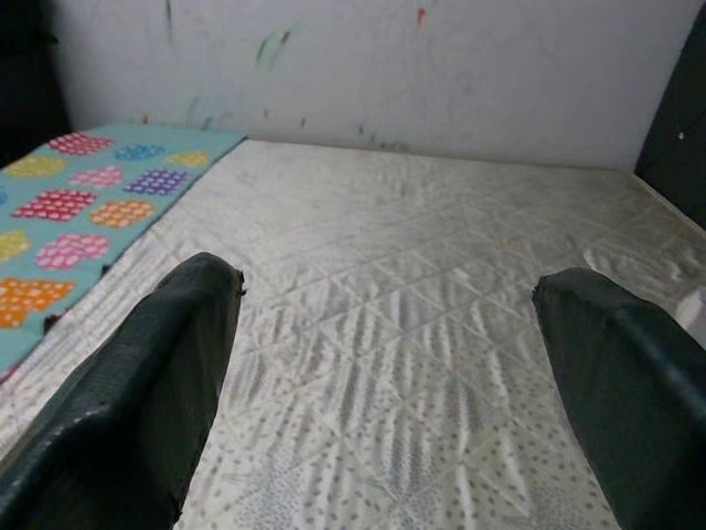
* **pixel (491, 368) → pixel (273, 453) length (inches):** 12.7
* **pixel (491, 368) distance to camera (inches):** 25.3
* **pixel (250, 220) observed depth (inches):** 38.2
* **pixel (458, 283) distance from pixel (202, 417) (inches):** 30.1
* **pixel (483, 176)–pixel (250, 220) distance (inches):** 26.3
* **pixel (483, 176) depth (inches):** 49.6
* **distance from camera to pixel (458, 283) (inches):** 32.1
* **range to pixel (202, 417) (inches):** 3.2
